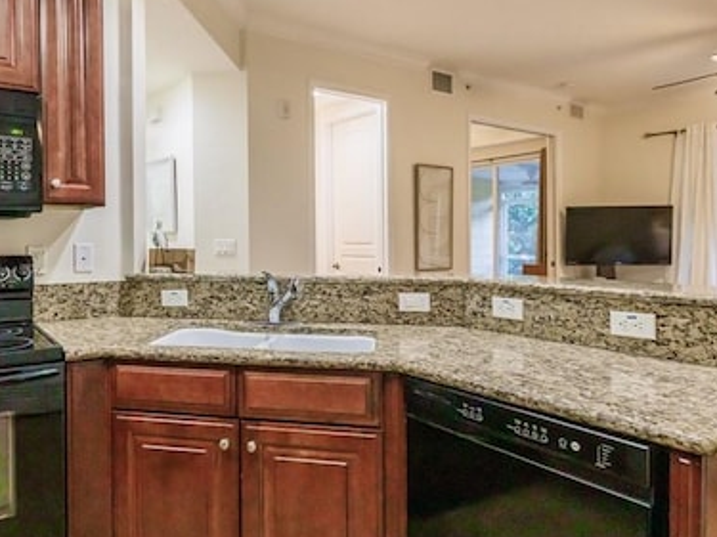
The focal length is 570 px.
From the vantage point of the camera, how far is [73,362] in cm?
159

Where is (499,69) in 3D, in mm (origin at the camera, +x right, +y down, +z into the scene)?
(1195, -1745, 5175)

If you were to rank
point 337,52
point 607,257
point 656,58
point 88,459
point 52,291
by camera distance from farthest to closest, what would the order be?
point 607,257 → point 656,58 → point 337,52 → point 52,291 → point 88,459

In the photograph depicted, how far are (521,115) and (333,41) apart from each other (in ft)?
8.18

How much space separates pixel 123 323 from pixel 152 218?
233 centimetres

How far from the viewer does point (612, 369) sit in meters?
1.59

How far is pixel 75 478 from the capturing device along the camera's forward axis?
5.28 ft

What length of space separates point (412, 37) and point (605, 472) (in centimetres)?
365

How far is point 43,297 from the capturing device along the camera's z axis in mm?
2028

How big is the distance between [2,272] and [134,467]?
0.89m

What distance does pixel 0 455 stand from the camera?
146 centimetres

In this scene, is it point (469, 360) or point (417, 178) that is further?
point (417, 178)

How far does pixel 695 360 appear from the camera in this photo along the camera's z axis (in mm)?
1662

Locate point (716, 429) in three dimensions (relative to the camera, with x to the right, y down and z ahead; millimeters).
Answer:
(631, 287, 1155)

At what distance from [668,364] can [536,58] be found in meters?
3.83

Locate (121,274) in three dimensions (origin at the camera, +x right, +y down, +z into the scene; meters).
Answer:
(-1.00, 0.02, 2.26)

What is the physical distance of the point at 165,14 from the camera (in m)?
2.67

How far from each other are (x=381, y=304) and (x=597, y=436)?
3.51 feet

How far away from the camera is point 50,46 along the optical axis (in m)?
1.84

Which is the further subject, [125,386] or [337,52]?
[337,52]

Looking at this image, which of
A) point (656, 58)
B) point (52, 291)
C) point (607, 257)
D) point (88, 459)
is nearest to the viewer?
point (88, 459)

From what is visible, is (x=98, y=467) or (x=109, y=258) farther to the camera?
(x=109, y=258)

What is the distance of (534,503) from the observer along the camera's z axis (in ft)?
4.37
